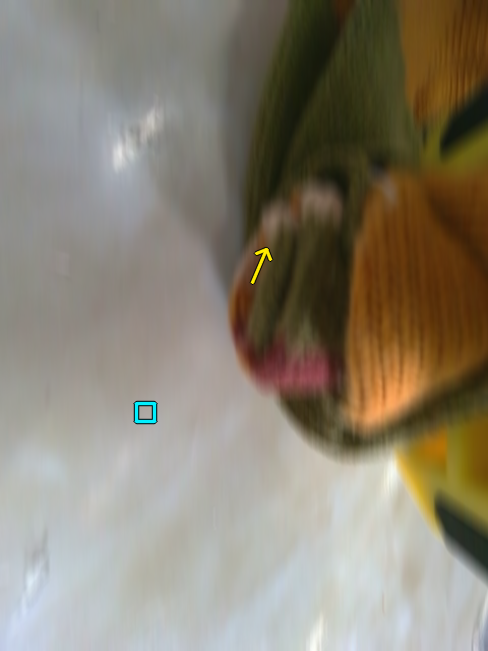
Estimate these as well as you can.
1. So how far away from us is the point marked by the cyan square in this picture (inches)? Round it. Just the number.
3
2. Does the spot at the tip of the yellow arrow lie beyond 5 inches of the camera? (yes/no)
No
